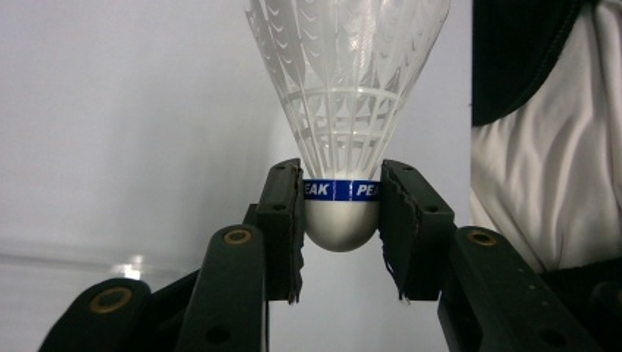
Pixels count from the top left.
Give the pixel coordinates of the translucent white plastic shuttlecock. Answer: x=345, y=110
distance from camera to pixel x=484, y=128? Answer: about 11.9 inches
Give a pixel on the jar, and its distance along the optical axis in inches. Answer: no jar visible
